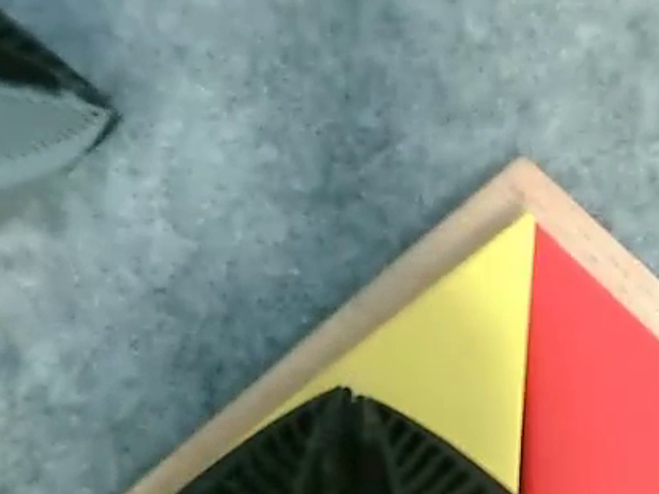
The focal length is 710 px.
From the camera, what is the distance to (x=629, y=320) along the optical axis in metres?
0.13

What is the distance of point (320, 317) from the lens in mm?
146

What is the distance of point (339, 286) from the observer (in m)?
0.15

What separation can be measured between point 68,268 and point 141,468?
0.04 m

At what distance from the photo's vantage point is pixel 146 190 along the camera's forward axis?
0.509 ft

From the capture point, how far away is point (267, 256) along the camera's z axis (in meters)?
0.15

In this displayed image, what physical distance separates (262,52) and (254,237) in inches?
1.75

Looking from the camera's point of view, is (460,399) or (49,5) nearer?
(460,399)

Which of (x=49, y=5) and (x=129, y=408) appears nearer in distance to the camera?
(x=129, y=408)

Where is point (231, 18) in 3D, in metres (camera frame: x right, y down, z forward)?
(-0.022, -0.052, 0.169)

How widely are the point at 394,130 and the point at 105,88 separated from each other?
2.51 inches

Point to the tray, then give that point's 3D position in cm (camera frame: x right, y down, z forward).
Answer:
(399, 292), at (1.4, 0.9, 13.8)

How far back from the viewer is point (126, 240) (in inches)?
5.97

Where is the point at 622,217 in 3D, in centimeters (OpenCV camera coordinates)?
(6.4, -0.7, 15.1)

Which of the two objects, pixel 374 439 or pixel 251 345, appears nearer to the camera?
pixel 374 439

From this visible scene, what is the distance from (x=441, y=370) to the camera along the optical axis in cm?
12.7

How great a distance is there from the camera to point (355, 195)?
15.4 centimetres
